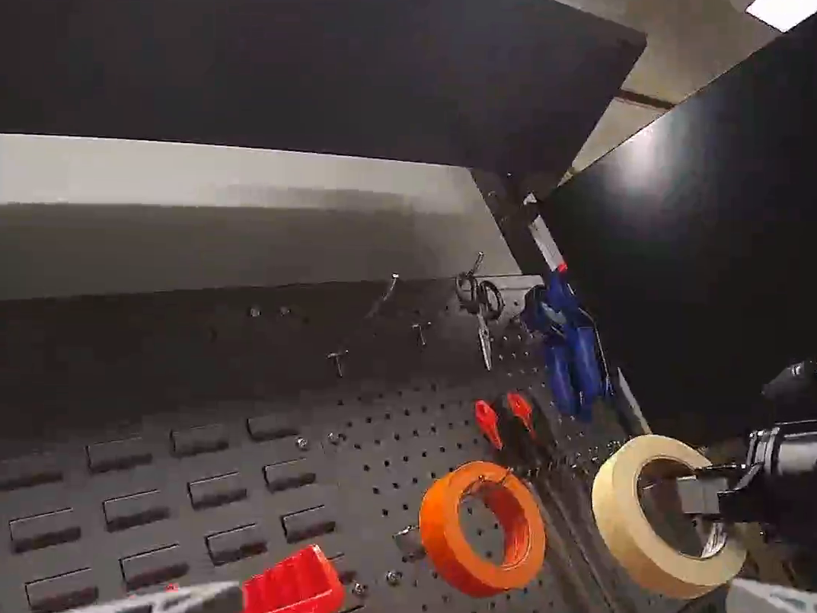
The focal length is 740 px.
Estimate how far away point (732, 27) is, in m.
1.216
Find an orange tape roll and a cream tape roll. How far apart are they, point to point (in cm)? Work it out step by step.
Orange tape roll: at (438, 522), depth ≈ 63.5 cm
Cream tape roll: at (611, 512), depth ≈ 48.5 cm
Gap across the image ≈ 12.7 cm
Depth gap = 63.5 - 48.5 = 15.0 cm
Total distance = √(gap across the image² + depth gap²) = √(12.7² + 15.0²) = 19.7 cm
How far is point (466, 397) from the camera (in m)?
0.881
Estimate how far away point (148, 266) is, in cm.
83.6
